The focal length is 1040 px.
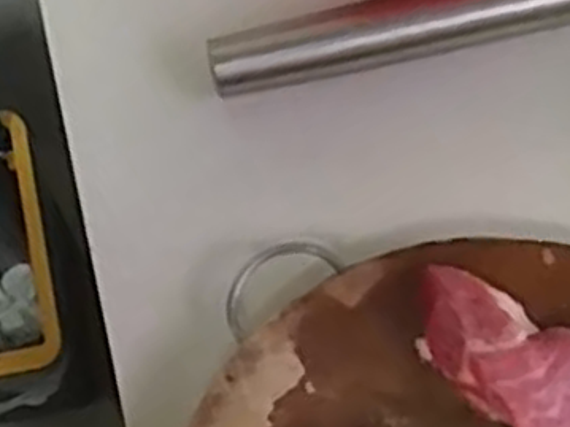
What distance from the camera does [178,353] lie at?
0.529m

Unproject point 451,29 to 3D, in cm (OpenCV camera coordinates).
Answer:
(8.8, -9.8, 55.7)

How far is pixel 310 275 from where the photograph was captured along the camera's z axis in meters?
0.518

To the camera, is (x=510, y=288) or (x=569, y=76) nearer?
(x=510, y=288)

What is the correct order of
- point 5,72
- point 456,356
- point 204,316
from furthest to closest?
point 5,72
point 204,316
point 456,356

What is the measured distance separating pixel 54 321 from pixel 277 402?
0.537 metres

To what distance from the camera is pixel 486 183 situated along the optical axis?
54.8 cm

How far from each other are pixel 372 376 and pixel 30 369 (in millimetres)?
552

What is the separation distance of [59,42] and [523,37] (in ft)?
0.829

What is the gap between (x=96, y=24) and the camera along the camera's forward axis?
0.584 m

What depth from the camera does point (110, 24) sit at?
1.921ft

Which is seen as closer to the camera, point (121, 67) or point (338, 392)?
point (338, 392)

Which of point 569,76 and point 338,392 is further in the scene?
point 569,76

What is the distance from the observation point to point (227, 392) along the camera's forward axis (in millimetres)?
478

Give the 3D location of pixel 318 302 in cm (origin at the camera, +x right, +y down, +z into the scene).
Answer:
(1.6, 4.2, 49.4)

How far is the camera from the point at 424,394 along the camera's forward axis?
0.486 meters

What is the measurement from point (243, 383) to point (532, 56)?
237 mm

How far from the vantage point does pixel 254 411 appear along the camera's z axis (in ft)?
1.557

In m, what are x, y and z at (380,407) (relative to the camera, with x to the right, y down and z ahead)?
(0.044, 0.090, 0.481)

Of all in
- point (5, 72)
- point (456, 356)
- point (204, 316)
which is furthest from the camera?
point (5, 72)

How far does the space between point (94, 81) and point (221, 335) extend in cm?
15.9

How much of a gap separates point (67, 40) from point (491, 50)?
0.232 metres

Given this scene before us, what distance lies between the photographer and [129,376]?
52.2 cm
